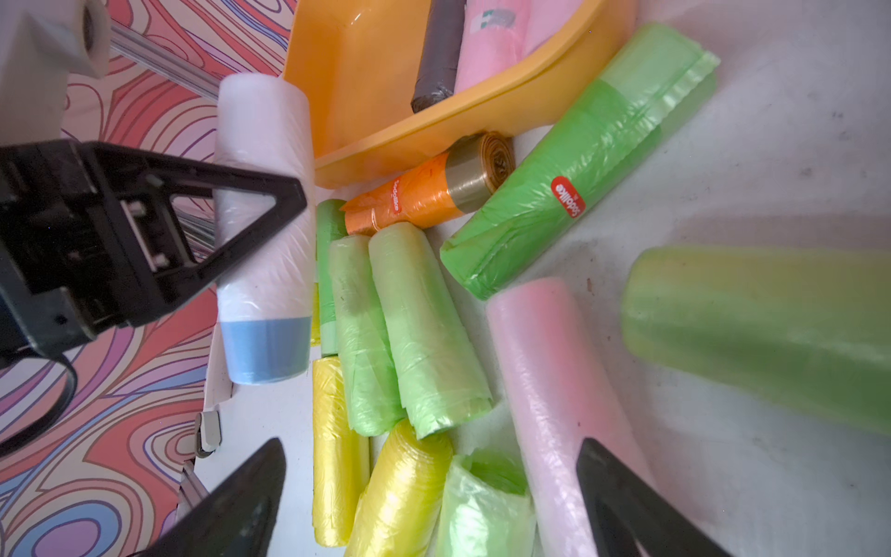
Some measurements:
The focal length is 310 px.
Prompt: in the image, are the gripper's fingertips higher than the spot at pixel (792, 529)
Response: yes

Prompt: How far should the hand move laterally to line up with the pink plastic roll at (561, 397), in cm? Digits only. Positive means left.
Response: -5.8

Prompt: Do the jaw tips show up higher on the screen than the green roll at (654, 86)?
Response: no

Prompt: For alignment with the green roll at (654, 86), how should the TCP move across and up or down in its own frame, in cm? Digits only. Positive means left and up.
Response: (-9.7, 9.7)

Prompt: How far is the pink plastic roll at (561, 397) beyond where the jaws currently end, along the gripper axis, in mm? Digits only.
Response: 41

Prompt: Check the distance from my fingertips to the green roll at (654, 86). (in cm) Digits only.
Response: 16.7

